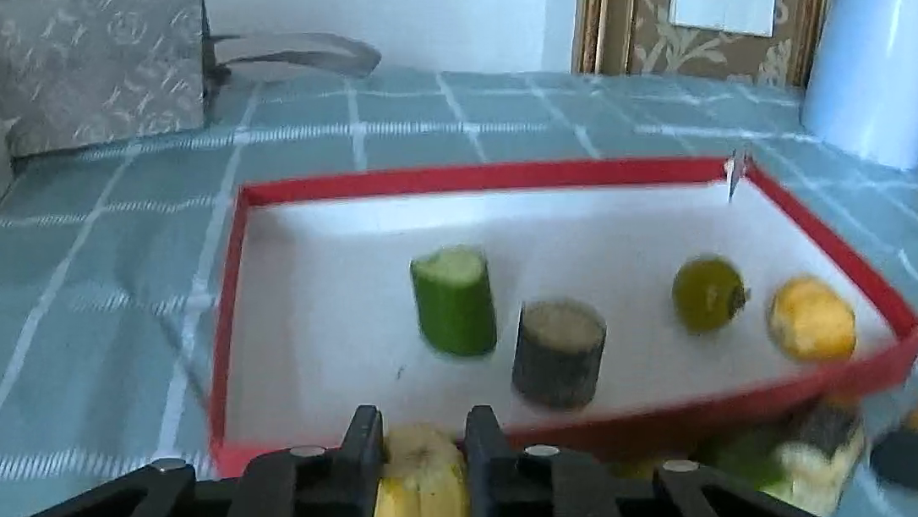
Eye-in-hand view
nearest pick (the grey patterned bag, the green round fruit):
the green round fruit
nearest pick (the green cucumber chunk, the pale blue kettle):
the green cucumber chunk
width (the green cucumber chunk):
3.2 cm
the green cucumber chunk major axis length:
4.7 cm
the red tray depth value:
20.3 cm
